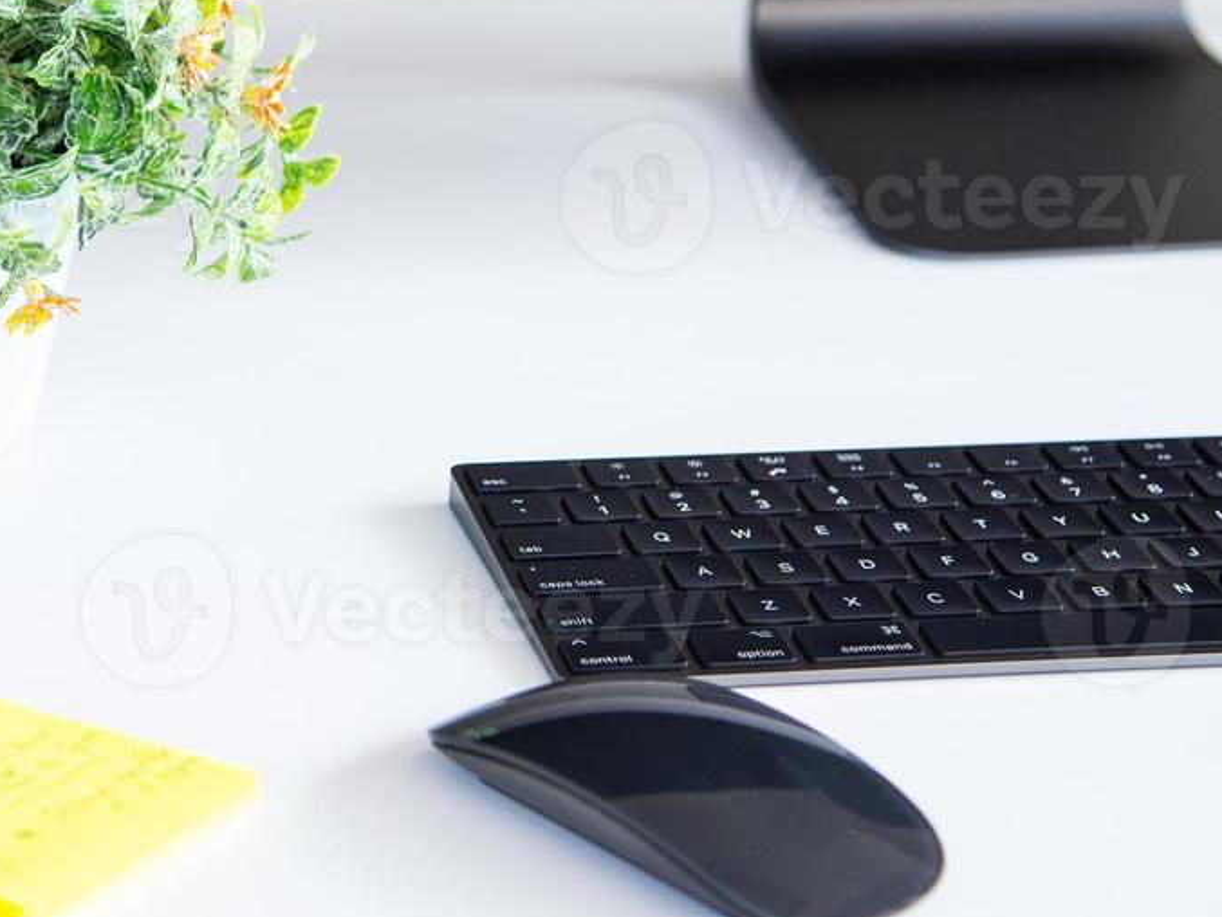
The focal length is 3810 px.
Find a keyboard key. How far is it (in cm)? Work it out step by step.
Position in the image: (629, 611)
Edge pixels: (538, 616), (728, 612)
Apparent size = sqrt((728 - 538)^2 + (616 - 612)^2) = 190 px
Actual size: about 3.9 cm
Distance from the camera = focal length * actual size / apparent size = 3810 * 3.9 / 190 = 78.2 cm
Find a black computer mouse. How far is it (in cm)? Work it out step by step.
Position in the image: (710, 796)
Edge pixels: (450, 721), (937, 876)
Apparent size = sqrt((937 - 450)^2 + (876 - 721)^2) = 511 px
Actual size: about 9.5 cm
Distance from the camera = focal length * actual size / apparent size = 3810 * 9.5 / 511 = 70.8 cm
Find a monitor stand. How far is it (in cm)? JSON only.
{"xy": [1067, 129], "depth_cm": 114.1}
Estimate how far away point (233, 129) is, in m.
0.867
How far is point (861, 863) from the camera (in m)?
0.695
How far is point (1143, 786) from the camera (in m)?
0.737
